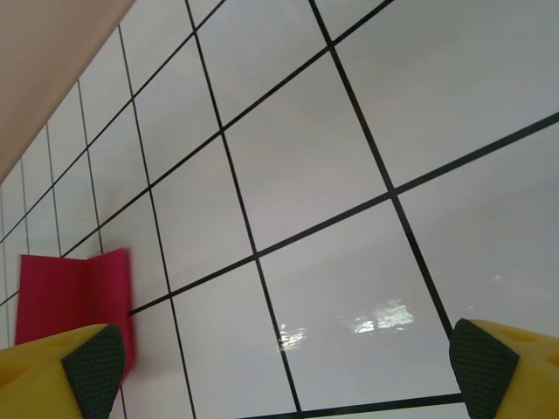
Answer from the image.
I need to know which of the point at (397,400) and the point at (218,34) is farther from the camera.
The point at (218,34).

What's the distance from my viewpoint to the point at (281,199) in millimeters?
Approximately 224 millimetres.

Is it the point at (204,53) or the point at (528,115) that's farther from the camera?
The point at (204,53).

